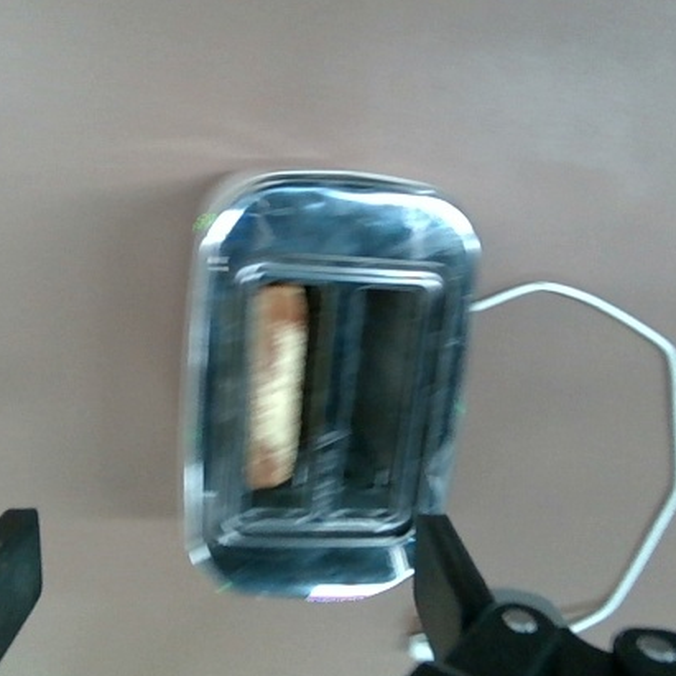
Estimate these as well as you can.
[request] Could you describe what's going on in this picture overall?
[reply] A shiny two-slot toaster is seen from above on a plain, brownish-beige surface, with a slice of bread in its left slot and the right slot looking empty. A white cord curves around on the right, and black gripper parts show at the lower edges. The picture is slightly blurred.
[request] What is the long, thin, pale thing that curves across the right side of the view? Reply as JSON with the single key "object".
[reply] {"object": "power cord"}
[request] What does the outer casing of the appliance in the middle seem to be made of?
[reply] Shiny, polished metal
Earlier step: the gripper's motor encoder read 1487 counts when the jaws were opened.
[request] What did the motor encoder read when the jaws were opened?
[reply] 1487 counts
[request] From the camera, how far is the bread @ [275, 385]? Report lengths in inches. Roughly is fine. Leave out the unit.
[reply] 14
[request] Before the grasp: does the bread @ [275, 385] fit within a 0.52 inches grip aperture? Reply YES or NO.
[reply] NO.
